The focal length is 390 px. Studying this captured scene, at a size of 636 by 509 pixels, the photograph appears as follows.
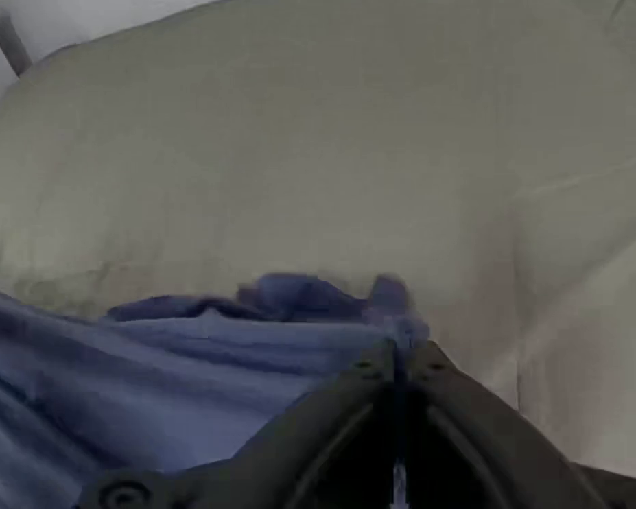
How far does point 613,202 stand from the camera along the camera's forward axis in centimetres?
25.7

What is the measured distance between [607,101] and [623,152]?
82 mm

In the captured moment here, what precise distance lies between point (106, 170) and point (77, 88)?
18.92 inches

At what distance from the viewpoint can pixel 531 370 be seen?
227mm

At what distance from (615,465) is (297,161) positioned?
382mm

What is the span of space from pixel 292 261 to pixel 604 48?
1.525 ft

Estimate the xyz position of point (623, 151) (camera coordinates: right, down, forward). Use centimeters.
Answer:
(28.1, -8.5, 27.3)

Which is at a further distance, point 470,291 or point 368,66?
point 368,66

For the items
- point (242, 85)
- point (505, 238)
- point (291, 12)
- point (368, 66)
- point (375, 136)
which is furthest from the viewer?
point (291, 12)

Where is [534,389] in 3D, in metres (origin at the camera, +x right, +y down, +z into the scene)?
(0.133, 0.095, 0.221)

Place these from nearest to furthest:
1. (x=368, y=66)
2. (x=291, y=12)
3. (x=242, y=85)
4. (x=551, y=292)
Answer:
(x=551, y=292), (x=368, y=66), (x=242, y=85), (x=291, y=12)

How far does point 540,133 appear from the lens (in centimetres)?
32.0

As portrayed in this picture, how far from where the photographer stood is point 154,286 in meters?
0.365

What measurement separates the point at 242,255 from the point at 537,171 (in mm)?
276

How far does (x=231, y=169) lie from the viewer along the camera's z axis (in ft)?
1.393

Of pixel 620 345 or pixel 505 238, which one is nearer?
pixel 620 345

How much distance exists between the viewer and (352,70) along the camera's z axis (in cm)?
47.6

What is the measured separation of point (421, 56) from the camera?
1.482 feet

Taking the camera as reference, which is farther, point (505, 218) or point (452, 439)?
point (505, 218)

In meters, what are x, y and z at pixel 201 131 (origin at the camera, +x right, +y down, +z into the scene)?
(-0.159, -0.154, 0.489)

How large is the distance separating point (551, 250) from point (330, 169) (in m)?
0.221

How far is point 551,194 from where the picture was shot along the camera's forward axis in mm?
283

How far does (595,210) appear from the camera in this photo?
261 mm
